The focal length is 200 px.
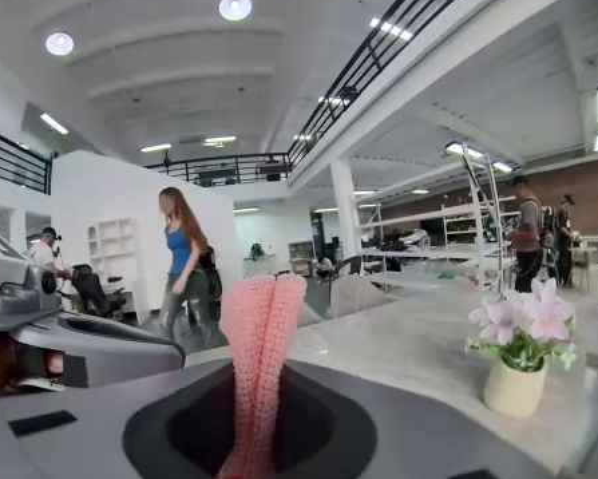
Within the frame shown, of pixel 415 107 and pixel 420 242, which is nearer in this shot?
pixel 415 107

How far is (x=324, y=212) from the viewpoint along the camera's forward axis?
6.218m

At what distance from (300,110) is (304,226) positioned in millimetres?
3235

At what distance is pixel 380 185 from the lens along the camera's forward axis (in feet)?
18.448

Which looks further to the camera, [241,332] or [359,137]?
[359,137]

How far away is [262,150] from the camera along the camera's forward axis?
6.241 meters

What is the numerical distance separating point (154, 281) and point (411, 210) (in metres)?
6.919

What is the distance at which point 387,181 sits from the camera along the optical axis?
543.5 cm

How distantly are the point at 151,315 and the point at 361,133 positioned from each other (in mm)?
4481

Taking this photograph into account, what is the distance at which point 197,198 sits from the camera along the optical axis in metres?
3.457

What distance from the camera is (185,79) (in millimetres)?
3585

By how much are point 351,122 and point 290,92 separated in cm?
237.7

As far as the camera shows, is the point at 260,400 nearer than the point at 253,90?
Yes

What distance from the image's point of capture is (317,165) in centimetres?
403.6

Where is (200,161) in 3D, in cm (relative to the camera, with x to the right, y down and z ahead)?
(-260.6, -219.5, 490.8)

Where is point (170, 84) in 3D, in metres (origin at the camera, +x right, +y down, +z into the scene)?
(-2.817, -3.782, 3.562)

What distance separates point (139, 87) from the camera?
325.6 cm
